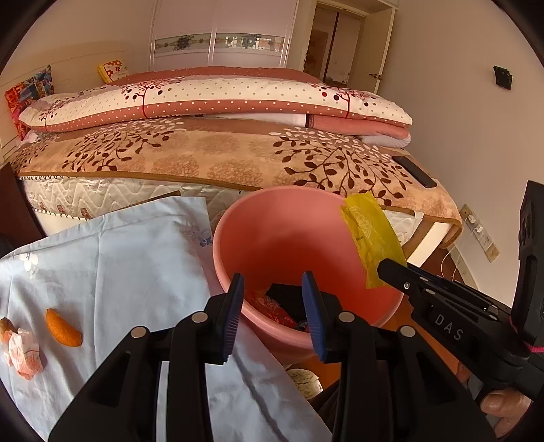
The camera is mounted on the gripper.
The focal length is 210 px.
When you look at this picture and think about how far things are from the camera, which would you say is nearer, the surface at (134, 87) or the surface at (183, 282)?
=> The surface at (183, 282) is closest.
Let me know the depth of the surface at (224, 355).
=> Approximately 2.6 inches.
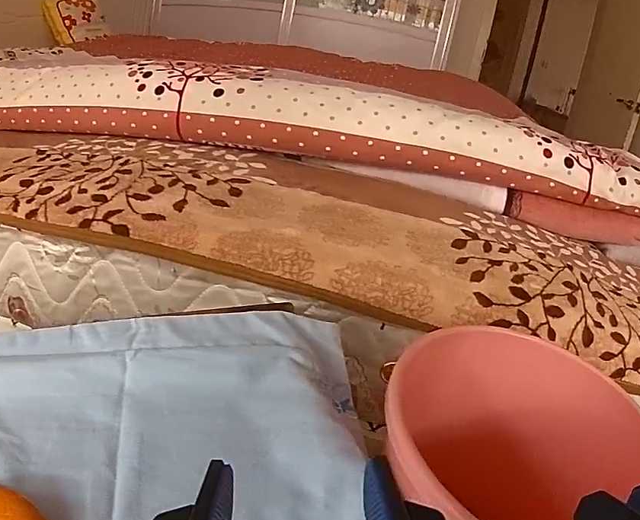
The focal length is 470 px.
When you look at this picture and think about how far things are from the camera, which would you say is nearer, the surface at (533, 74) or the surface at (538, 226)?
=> The surface at (538, 226) is closest.
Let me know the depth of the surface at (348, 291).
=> Approximately 18.3 inches.
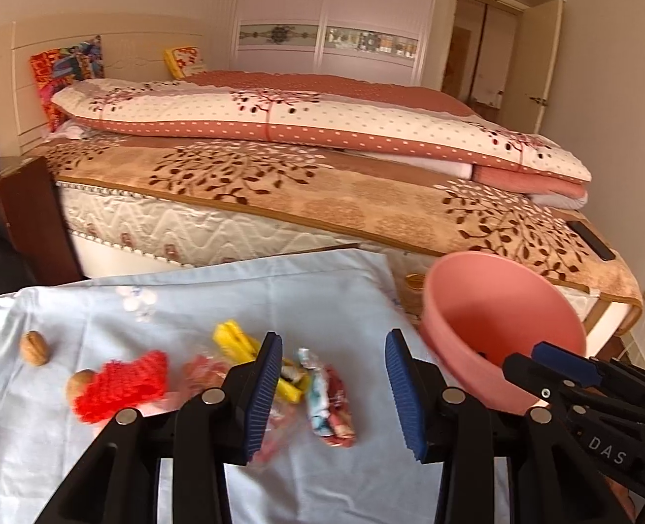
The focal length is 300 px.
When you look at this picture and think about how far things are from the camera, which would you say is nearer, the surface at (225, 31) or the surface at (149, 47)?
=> The surface at (149, 47) is closest.
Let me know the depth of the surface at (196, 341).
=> Approximately 10.3 inches.
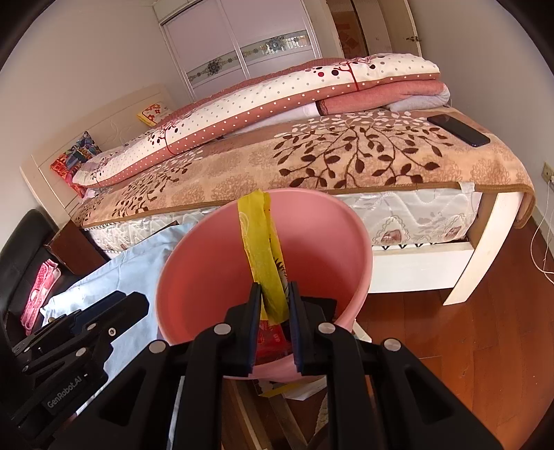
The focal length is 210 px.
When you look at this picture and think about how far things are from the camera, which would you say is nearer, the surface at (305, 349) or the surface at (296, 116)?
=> The surface at (305, 349) is closest.
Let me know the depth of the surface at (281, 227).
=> Approximately 11.9 inches.
